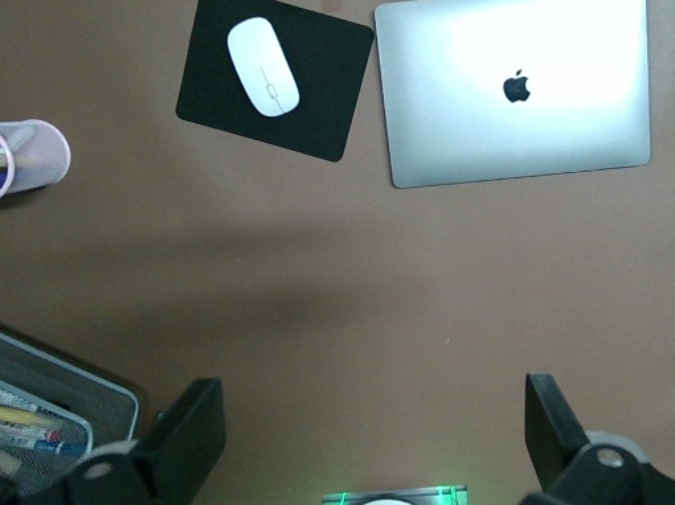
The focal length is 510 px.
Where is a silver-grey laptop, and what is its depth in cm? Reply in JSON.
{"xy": [524, 82], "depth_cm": 58.7}
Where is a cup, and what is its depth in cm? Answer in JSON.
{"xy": [29, 157], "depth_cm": 57.5}
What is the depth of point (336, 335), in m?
0.652
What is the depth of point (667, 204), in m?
0.610
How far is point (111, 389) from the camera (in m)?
0.630
